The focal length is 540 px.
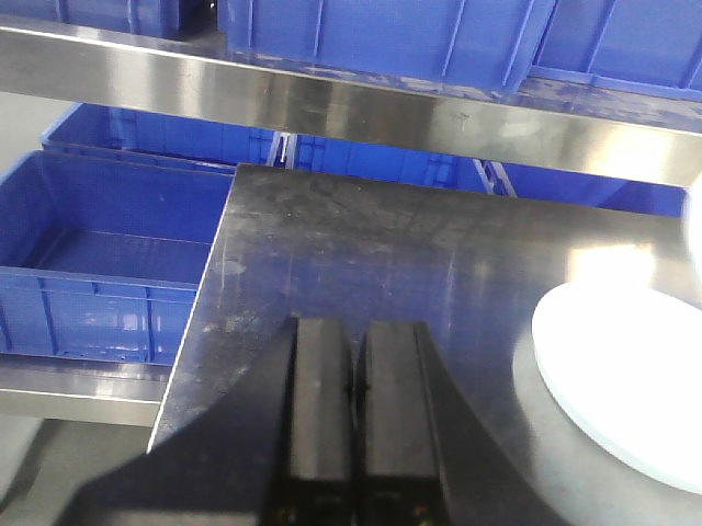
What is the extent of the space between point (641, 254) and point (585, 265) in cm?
7.5

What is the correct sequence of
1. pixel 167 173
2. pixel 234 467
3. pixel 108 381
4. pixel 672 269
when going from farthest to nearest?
1. pixel 167 173
2. pixel 108 381
3. pixel 672 269
4. pixel 234 467

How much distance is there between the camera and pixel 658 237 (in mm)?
562

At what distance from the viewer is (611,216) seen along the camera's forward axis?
586 mm

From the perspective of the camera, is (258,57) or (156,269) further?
(156,269)

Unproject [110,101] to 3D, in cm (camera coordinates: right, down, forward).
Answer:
(-21.4, -13.0, 50.6)

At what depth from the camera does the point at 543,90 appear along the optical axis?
60.4cm

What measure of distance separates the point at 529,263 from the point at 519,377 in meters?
0.145

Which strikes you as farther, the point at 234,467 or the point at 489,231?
the point at 489,231

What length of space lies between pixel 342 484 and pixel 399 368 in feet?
0.079

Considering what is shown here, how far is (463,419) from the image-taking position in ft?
0.272

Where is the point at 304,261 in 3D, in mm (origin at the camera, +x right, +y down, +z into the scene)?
(-30, 17, 444)

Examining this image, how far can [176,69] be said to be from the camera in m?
0.491

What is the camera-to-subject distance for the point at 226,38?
0.575 m

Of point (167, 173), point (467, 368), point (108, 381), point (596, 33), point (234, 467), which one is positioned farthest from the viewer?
point (167, 173)

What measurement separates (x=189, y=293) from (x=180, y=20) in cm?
35.9

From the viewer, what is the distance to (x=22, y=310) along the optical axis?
0.775 metres

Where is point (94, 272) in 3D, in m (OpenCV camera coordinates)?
(-0.454, 0.058, 1.007)

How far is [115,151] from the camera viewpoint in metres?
1.024

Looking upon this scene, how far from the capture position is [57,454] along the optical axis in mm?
1148

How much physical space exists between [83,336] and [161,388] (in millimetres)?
140

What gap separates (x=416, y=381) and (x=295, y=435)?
0.022 m
